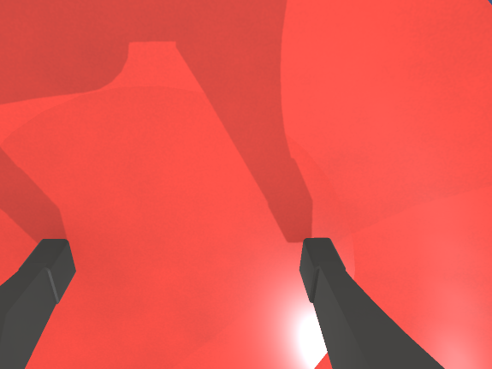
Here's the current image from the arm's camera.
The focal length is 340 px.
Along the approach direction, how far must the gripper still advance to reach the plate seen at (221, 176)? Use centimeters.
~1.1 centimeters.

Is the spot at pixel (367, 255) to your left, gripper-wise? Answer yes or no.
No.

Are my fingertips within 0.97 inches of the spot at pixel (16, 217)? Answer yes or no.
No.

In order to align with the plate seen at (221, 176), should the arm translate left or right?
Right.

